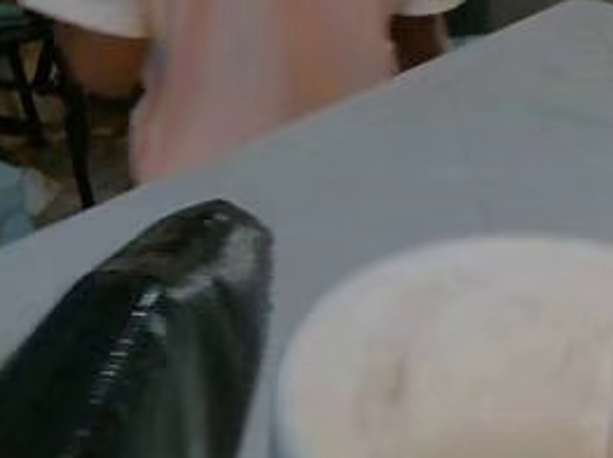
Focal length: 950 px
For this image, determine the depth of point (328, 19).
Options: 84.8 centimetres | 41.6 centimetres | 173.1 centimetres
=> 84.8 centimetres
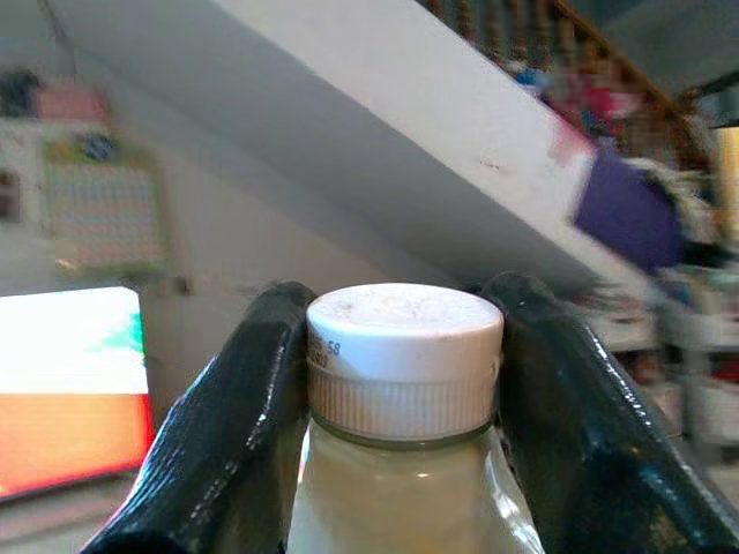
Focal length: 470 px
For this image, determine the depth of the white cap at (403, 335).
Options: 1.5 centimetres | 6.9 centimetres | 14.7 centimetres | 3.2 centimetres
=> 6.9 centimetres
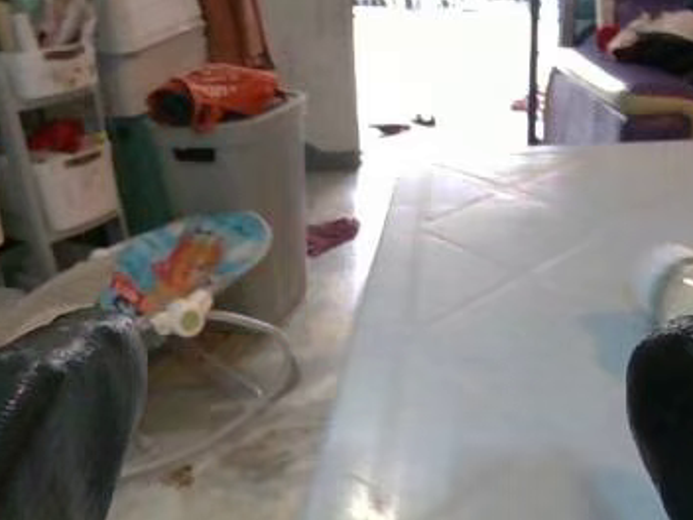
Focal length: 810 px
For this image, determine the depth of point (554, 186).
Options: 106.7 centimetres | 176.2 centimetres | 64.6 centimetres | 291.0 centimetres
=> 64.6 centimetres
